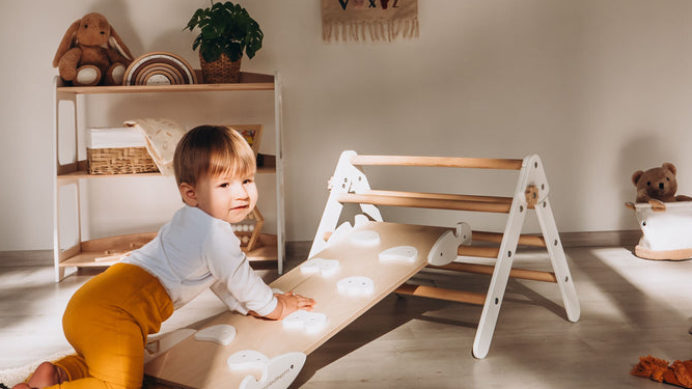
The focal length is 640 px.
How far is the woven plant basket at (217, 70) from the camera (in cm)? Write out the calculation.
Edge pixels: (200, 67), (240, 67)
Physical size ≈ 16.8 cm
Size in the image = 240 − 200 = 40 px
Depth = focal length × physical size ÷ size in the image = 640 × 16.8 ÷ 40 = 268.8 cm
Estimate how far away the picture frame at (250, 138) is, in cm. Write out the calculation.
Edge pixels: (228, 126), (257, 157)
Physical size ≈ 17.3 cm
Size in the image = √((257 − 228)² + (157 − 126)²) = 42 px
Depth = focal length × physical size ÷ size in the image = 640 × 17.3 ÷ 42 = 263.6 cm
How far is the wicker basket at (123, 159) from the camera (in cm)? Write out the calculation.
Edge pixels: (86, 162), (153, 160)
Physical size ≈ 27.0 cm
Size in the image = √((153 − 86)² + (162 − 160)²) = 67 px
Depth = focal length × physical size ÷ size in the image = 640 × 27.0 ÷ 67 = 257.9 cm
